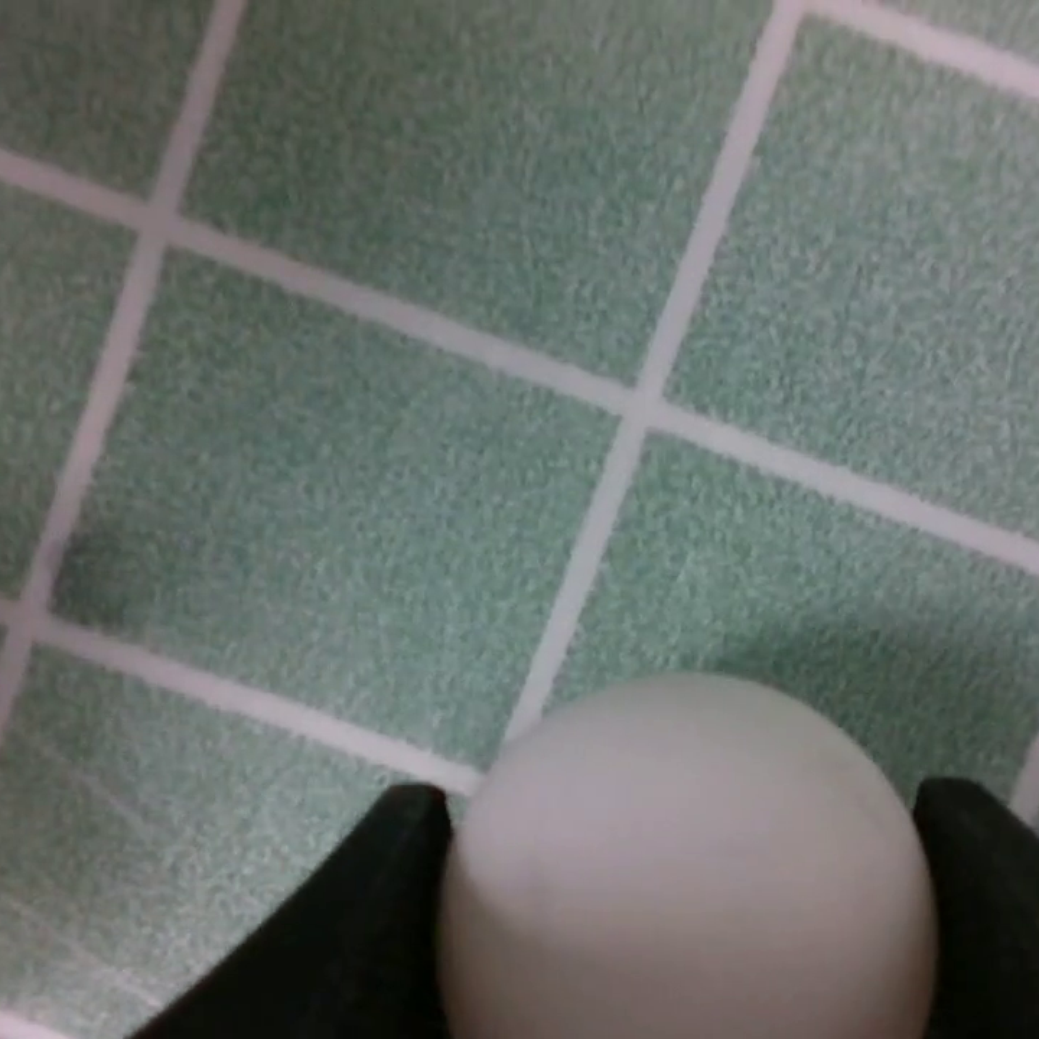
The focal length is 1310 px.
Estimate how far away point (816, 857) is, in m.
0.093
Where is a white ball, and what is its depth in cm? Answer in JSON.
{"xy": [687, 899], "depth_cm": 9.0}
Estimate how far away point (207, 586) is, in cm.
12.3
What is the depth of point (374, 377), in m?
0.121
